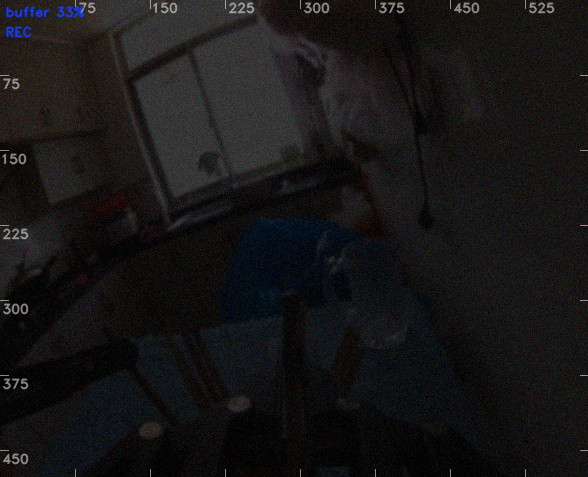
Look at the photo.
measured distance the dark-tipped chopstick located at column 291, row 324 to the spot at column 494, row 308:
16.5 inches
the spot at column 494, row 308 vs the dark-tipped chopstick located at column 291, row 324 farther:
The spot at column 494, row 308
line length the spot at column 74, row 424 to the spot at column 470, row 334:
32.5 inches
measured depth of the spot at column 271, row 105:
73.0 inches
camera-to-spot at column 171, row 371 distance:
18.4 inches
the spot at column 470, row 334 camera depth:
18.4 inches
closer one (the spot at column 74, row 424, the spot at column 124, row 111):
The spot at column 74, row 424
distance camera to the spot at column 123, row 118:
69.9 inches
